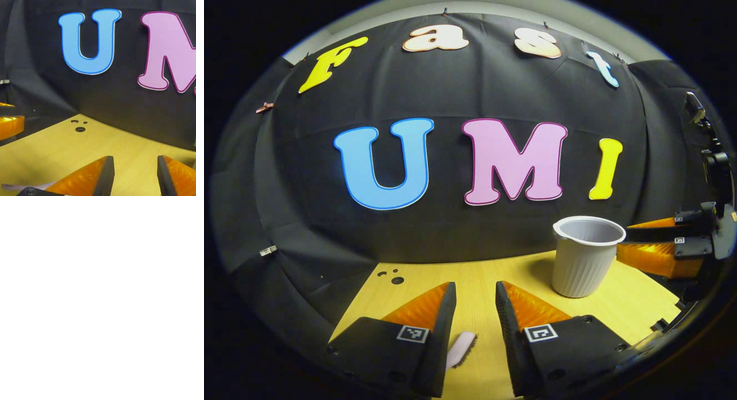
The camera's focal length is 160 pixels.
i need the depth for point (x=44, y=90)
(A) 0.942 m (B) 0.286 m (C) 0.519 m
A
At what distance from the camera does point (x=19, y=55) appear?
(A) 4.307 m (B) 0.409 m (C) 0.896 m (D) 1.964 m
C
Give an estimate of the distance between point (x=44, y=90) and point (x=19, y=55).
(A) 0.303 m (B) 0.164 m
A
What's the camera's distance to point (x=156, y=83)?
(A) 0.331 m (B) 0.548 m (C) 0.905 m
B
